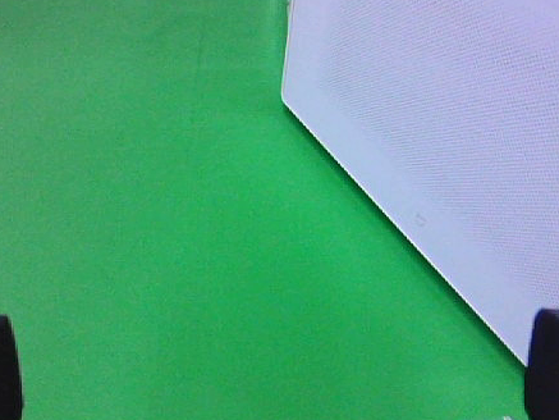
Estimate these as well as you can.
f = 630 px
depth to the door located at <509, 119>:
0.332 metres
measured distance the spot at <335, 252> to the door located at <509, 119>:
0.163 metres
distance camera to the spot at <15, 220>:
0.453 metres
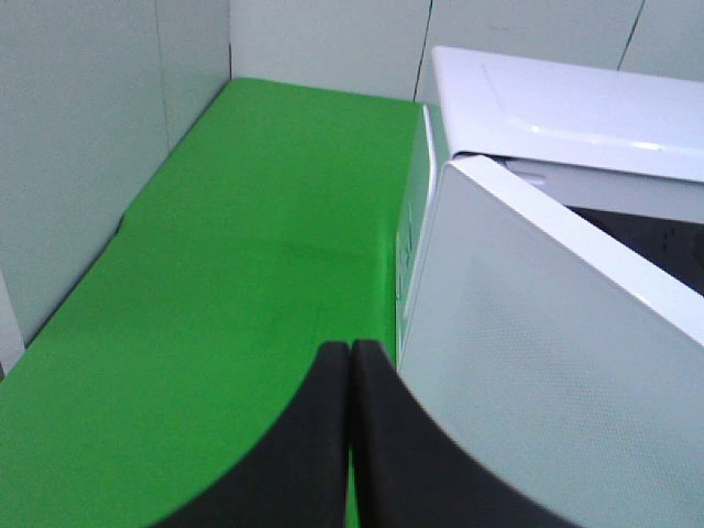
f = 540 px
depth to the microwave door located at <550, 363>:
0.296 metres
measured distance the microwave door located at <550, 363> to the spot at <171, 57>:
0.682 metres
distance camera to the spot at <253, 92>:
1.086 metres
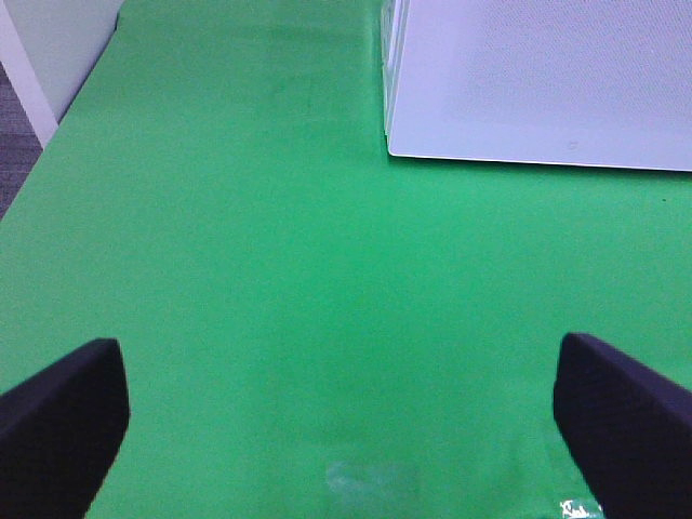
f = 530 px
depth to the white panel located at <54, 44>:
0.569 metres
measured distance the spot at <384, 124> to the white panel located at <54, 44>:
0.359 metres
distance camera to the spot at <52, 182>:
0.512 metres
